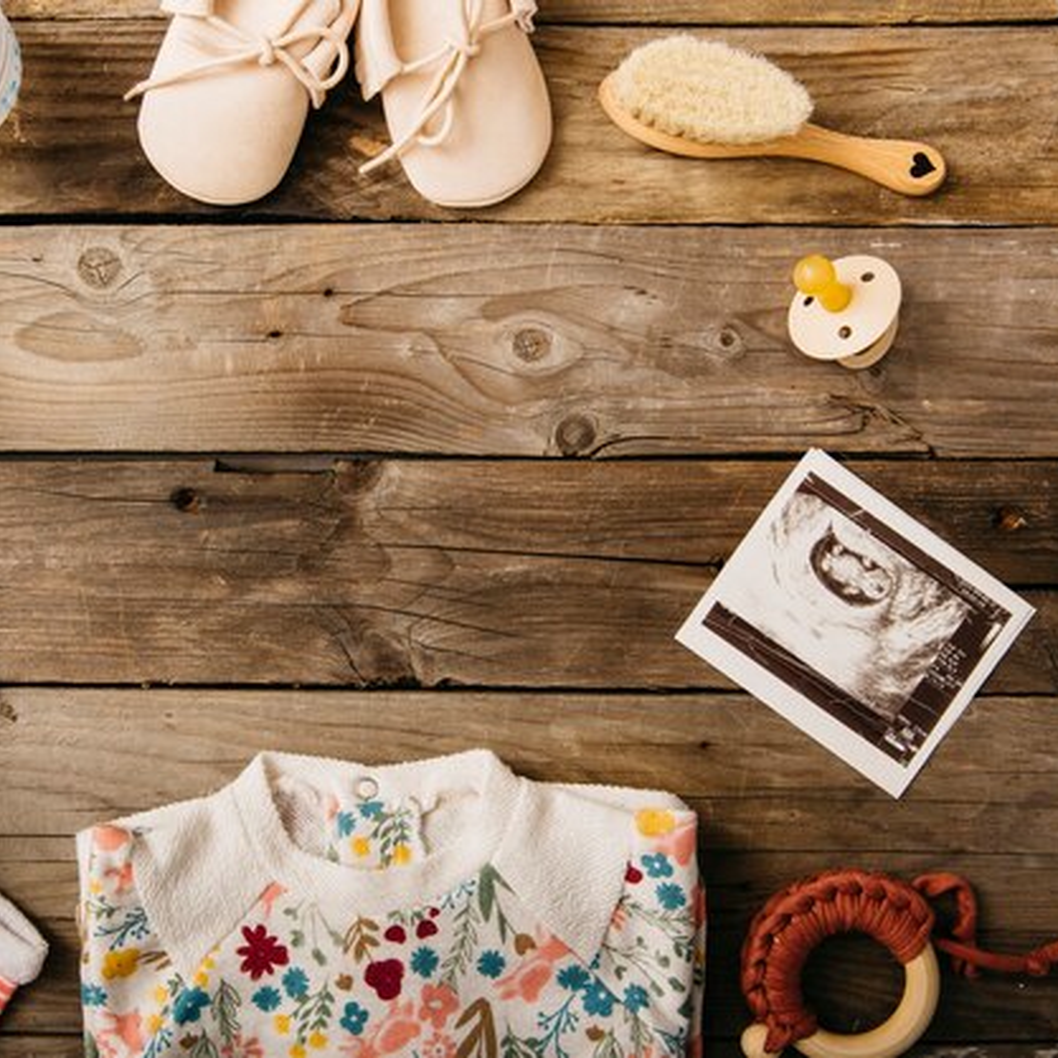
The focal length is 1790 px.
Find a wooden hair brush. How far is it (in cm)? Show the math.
Location: (747, 115)
Endpoints: (612, 72), (945, 176)
Span in pixels = sqrt((945 - 612)^2 + (176 - 72)^2) = 349 px
Real span ≈ 13.5 cm
Distance from the camera = focal length * real span / span in pixels = 1790 * 13.5 / 349 = 69.2 cm
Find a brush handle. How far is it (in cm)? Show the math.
Location: (871, 158)
Endpoints: (777, 140), (945, 173)
Span in pixels = sqrt((945 - 777)^2 + (173 - 140)^2) = 171 px
Real span ≈ 6.7 cm
Distance from the camera = focal length * real span / span in pixels = 1790 * 6.7 / 171 = 70.1 cm
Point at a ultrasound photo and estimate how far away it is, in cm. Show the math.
Location: (856, 622)
Endpoints: (744, 541), (965, 704)
Span in pixels = sqrt((965 - 744)^2 + (704 - 541)^2) = 275 px
Real span ≈ 10.8 cm
Distance from the camera = focal length * real span / span in pixels = 1790 * 10.8 / 275 = 70.3 cm
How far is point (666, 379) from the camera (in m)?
0.715
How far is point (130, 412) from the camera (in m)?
0.718
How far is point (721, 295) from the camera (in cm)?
71.5
